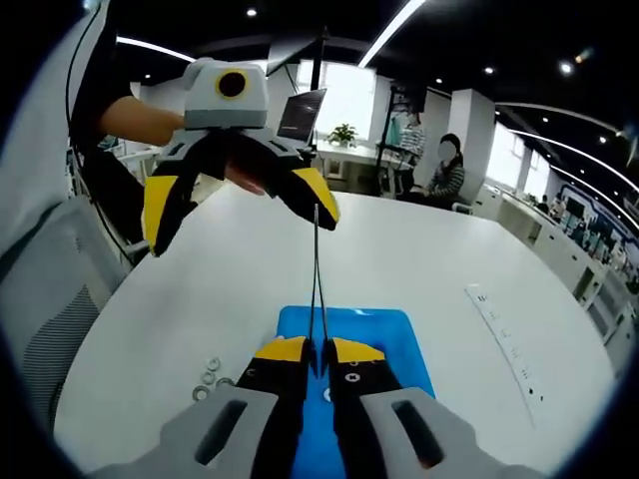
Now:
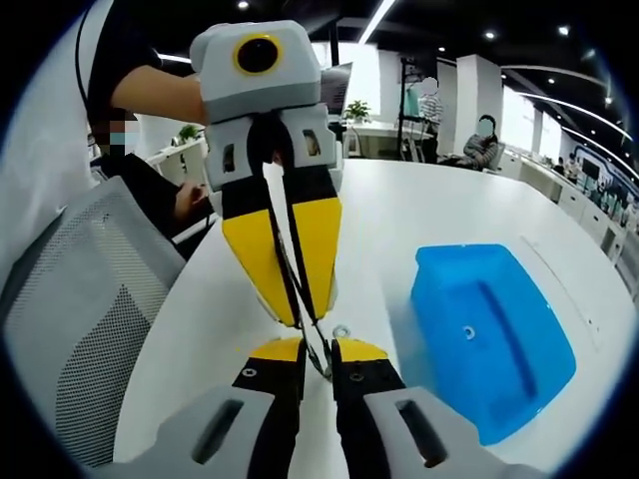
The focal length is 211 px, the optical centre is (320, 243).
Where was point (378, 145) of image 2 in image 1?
[360, 170]
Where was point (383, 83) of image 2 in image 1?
[376, 108]
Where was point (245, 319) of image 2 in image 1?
[152, 331]
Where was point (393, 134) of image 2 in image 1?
[373, 162]
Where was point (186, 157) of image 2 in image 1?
hidden
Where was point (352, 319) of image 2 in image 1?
[225, 351]
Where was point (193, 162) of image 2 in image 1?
hidden
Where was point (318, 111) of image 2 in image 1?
moved
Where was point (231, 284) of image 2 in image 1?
[151, 301]
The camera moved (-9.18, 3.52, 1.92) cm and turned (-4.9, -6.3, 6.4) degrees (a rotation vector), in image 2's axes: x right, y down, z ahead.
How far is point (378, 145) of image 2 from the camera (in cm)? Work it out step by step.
In image 1: (360, 170)
Lens distortion: too large to triangulate
Depth by eye ≈ 251.4 cm
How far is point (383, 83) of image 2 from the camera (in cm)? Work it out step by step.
In image 1: (376, 108)
Lens distortion: too large to triangulate
Depth by eye ≈ 312.4 cm
